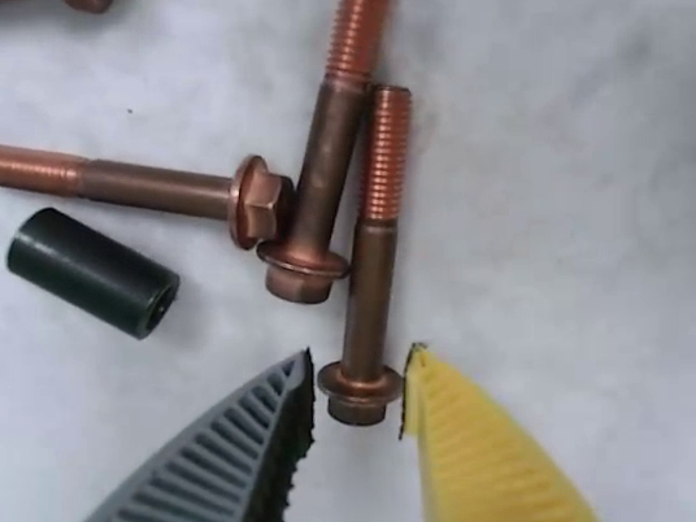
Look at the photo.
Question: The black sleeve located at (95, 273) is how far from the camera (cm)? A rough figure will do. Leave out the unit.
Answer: 14

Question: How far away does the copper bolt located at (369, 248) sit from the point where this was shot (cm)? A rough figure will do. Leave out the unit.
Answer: 13

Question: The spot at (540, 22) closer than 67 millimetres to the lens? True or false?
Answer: false

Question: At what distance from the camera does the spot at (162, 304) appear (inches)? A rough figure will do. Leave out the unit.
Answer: 6

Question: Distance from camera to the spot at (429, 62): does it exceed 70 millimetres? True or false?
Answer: true

